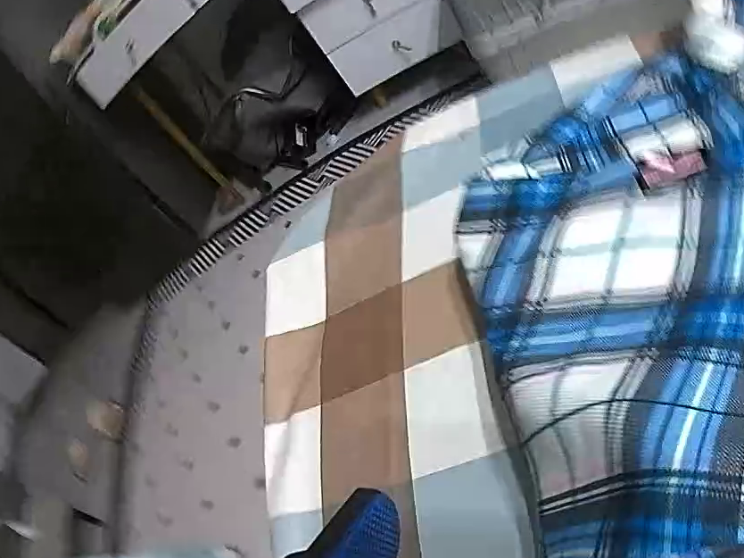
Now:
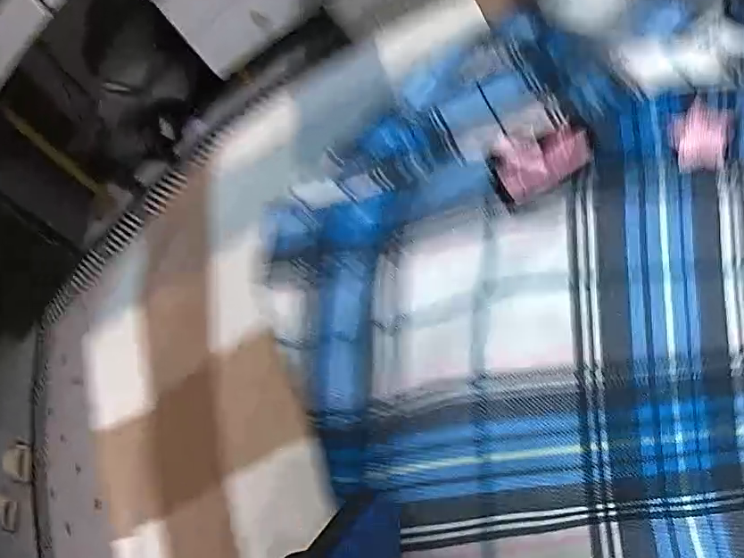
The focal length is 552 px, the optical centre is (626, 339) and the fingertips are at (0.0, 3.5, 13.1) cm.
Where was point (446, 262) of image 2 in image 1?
[596, 224]
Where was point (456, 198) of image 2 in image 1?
[611, 182]
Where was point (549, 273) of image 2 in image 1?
[665, 237]
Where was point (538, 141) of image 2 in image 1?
[670, 153]
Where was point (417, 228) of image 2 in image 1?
[581, 199]
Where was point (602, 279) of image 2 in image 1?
[699, 245]
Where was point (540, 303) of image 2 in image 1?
[655, 254]
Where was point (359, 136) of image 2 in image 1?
[548, 131]
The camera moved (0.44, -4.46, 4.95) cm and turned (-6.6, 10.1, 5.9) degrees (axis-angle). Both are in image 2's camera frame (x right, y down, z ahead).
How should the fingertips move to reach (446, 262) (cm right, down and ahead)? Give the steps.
In image 1: (596, 224)
Lens distortion: small
With the camera's turn undone = (596, 224) rotated by (6.6, -10.1, -5.9) degrees = (478, 161)
Parallax in y = 161 − 262 = -101 px
Pixels from centre = 161 − 339 = -178 px
Depth = (focal length × move down − pixels from centre × move ahead) / parallax = (552 × (-4.46) − (-178) × 4.95) / (-101) = (-2461.92 − (-881.1)) / (-101) = -1580.82 / (-101) = 15.7 cm
Right of the camera ≈ -5.3 cm
Down from the camera ≈ -2.3 cm
From the fingertips = (right, down, depth) − fingertips = (-5.3, -2.3, 15.7) − (0.0, 3.5, 13.1) = (-5.3, -5.8, 2.6) cm
Between the fingers? no
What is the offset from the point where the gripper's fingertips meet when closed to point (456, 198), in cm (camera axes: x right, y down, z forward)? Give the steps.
In image 1: (611, 182)
Lens distortion: small
With the camera's turn undone = (611, 182) rotated by (6.6, -10.1, -5.9) degrees = (489, 114)
Parallax in y = 114 − 198 = -84 px
Pixels from centre = 114 − 339 = -225 px
Depth = (focal length × move down − pixels from centre × move ahead) / parallax = (552 × (-4.46) − (-225) × 4.95) / (-84) = (-2461.92 − (-1113.75)) / (-84) = -1348.17 / (-84) = 16.0 cm
Right of the camera ≈ -5.3 cm
Down from the camera ≈ -4.4 cm
From the fingertips = (right, down, depth) − fingertips = (-5.3, -4.4, 16.0) − (0.0, 3.5, 13.1) = (-5.3, -7.9, 2.9) cm
Between the fingers? no
